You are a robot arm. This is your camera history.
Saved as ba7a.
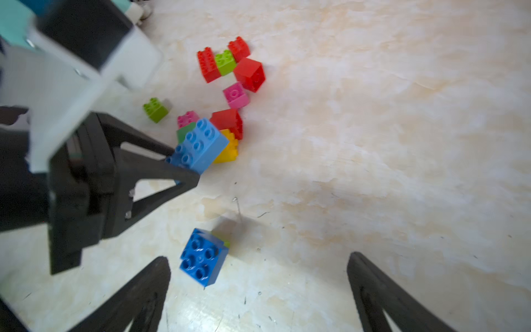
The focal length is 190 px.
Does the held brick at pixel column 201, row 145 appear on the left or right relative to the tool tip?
Left.
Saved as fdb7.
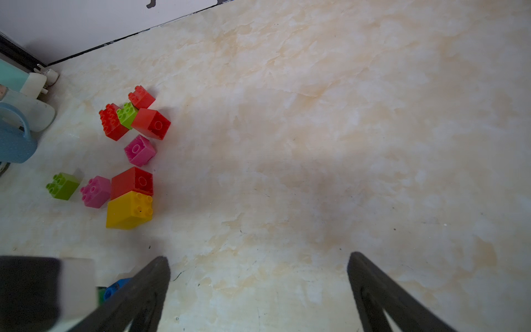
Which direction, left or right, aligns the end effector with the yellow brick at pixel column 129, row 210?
Left.
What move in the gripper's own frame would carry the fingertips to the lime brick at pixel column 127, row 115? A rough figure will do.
23 cm left, 1 cm up and 26 cm forward.
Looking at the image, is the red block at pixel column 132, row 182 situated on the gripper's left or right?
Left.
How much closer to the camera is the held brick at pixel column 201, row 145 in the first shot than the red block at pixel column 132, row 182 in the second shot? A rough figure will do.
6 cm.
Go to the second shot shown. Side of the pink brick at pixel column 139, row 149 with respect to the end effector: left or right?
Left.
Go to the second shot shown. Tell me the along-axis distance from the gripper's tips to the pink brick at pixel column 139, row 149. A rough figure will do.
~19 cm.
